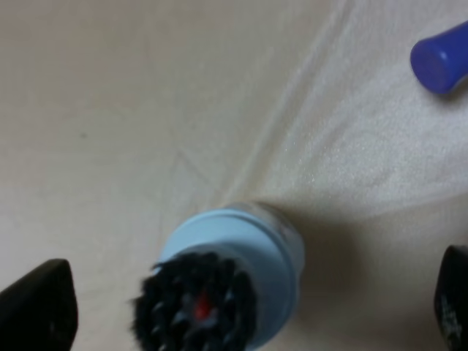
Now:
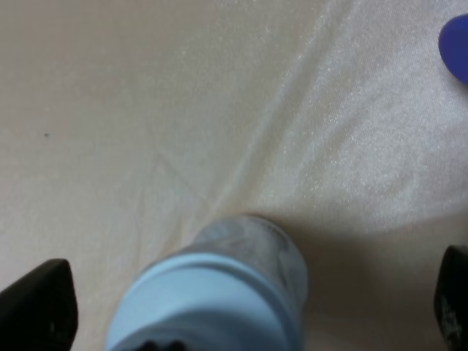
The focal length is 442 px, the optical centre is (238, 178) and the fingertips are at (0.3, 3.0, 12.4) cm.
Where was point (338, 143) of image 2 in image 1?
[331, 143]
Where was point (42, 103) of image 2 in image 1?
[78, 107]
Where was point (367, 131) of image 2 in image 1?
[356, 133]
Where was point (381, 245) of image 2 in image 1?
[367, 229]
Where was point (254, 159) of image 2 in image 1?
[260, 156]
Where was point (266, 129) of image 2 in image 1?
[270, 131]
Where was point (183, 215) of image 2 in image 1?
[199, 203]
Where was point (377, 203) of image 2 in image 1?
[364, 193]
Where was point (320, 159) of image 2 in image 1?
[316, 156]
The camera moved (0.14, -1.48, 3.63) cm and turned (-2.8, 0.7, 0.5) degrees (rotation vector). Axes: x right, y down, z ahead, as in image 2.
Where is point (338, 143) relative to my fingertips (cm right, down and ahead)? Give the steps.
Same point in image 1: (331, 143)
Lens distortion: small
Corrected for the turn = (331, 143) rotated by (2.8, -0.7, -0.5) degrees = (325, 120)
Disparity in y = 120 - 143 = -23 px
Pixels from centre = 120 - 178 = -58 px
Depth = (focal length · move down - pixels from centre · move ahead) / disparity = (442 · (-1.48) - (-58) · 3.63) / (-23) = (-654.16 - (-210.54)) / (-23) = -443.62 / (-23) = 19.3 cm
Right of the camera = (x - centre x) · depth / focal length = (338 - 238) · 19.3 / 442 = 4.4 cm
Down from the camera = (y - centre y) · depth / focal length = (143 - 178) · 19.3 / 442 = -1.5 cm
Offset = (right, down, depth) - fingertips = (4.4, -1.5, 19.3) - (0.3, 3.0, 12.4) = (4.1, -4.5, 6.9) cm
Is that point where the fingertips would close? no
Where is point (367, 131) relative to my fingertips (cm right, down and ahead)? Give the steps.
Same point in image 1: (356, 133)
Lens distortion: small
Corrected for the turn = (356, 133) rotated by (2.8, -0.7, -0.5) degrees = (350, 110)
Disparity in y = 110 - 131 = -21 px
Pixels from centre = 110 - 178 = -68 px
Depth = (focal length · move down - pixels from centre · move ahead) / disparity = (442 · (-1.48) - (-68) · 3.63) / (-21) = (-654.16 - (-246.84)) / (-21) = -407.32 / (-21) = 19.4 cm
Right of the camera = (x - centre x) · depth / focal length = (367 - 238) · 19.4 / 442 = 5.7 cm
Down from the camera = (y - centre y) · depth / focal length = (131 - 178) · 19.4 / 442 = -2.1 cm
Offset = (right, down, depth) - fingertips = (5.7, -2.1, 19.4) - (0.3, 3.0, 12.4) = (5.4, -5.1, 7.0) cm
Is that point where the fingertips would close? no
